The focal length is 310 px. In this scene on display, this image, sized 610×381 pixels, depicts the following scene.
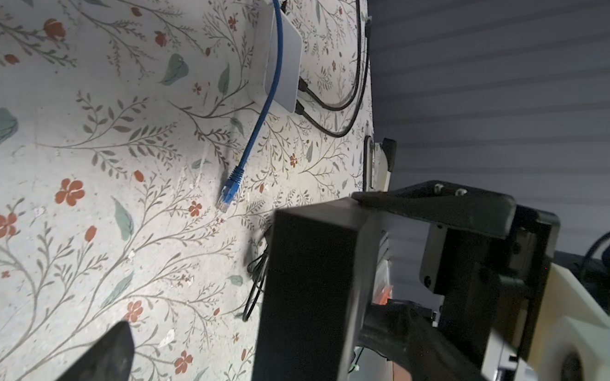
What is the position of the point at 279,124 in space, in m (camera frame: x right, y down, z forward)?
(-0.034, -0.081, 0.392)

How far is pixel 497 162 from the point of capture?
28.29 inches

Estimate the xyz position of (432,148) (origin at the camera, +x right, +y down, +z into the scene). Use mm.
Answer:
(295, -98, 769)

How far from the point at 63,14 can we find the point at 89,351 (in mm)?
194

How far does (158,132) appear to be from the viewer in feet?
0.764

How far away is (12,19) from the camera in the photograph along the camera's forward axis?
147 millimetres

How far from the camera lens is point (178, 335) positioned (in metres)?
0.265

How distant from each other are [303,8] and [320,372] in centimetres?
44.9

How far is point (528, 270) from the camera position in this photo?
0.618ft

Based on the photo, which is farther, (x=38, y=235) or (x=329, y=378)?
(x=38, y=235)

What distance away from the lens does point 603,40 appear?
0.602 meters

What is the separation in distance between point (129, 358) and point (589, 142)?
81.6 centimetres

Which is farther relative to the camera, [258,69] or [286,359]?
[258,69]

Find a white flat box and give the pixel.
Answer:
[289, 64]

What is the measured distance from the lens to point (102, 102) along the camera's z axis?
0.193 meters

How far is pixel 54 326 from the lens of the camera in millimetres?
179

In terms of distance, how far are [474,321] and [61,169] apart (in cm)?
25.7

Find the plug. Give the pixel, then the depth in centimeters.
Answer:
[228,196], 29.7 centimeters

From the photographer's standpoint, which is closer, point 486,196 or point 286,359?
point 286,359
